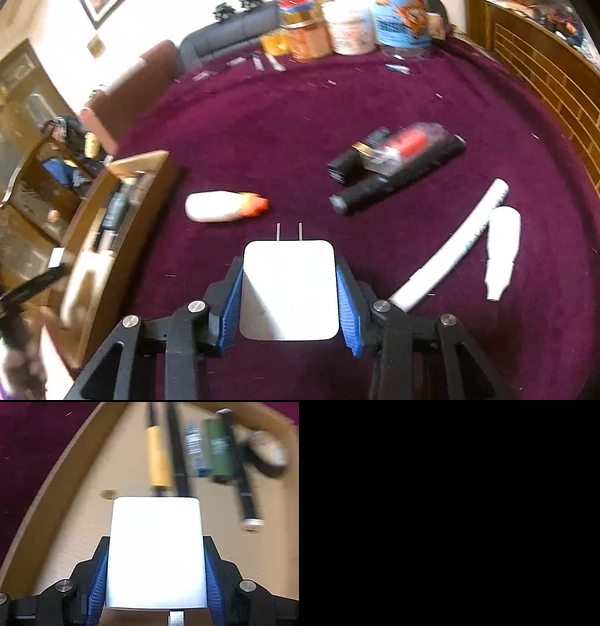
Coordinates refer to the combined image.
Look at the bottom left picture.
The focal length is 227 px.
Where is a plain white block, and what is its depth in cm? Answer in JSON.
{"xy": [157, 553], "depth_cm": 10.0}
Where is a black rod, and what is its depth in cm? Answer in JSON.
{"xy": [177, 447], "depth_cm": 19.1}
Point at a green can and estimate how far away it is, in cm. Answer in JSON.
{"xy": [220, 447], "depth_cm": 20.1}
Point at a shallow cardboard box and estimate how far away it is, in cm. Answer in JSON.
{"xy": [65, 465], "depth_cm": 13.8}
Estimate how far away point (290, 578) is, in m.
0.155
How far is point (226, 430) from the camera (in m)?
0.219
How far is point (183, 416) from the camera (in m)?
0.231
